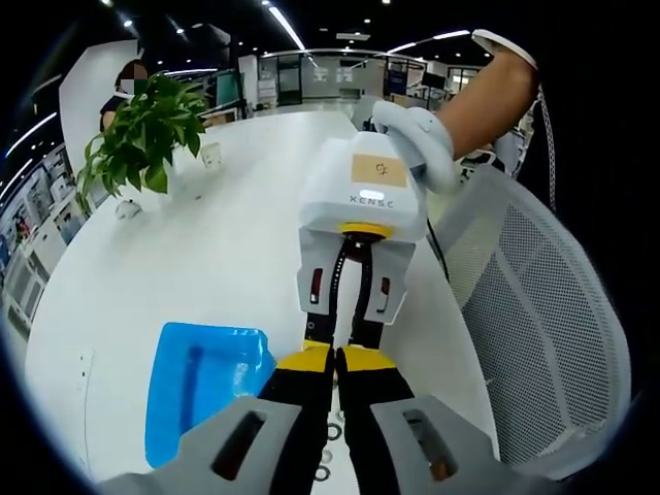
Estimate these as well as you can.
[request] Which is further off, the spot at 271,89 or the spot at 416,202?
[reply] spot at 271,89
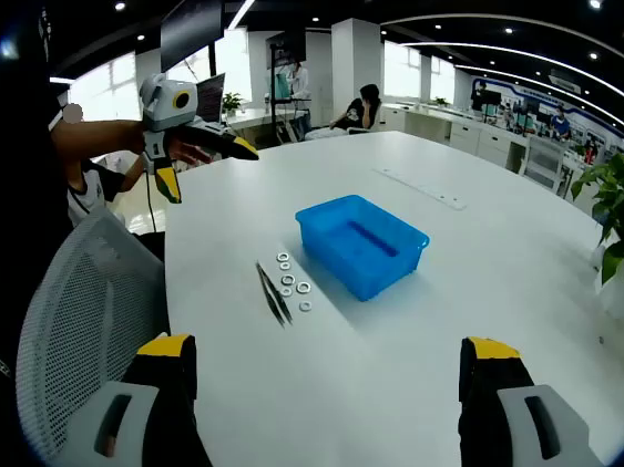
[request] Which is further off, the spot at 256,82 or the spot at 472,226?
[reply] spot at 256,82
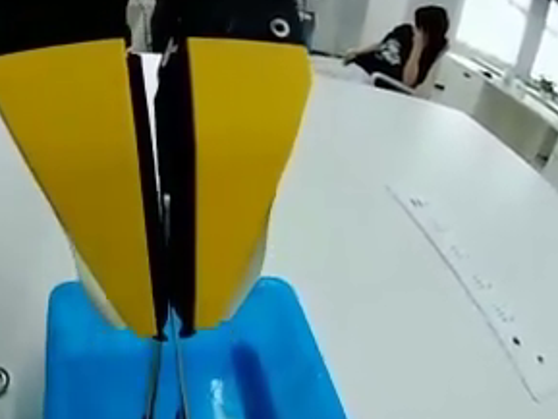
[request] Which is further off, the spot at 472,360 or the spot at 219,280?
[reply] spot at 472,360
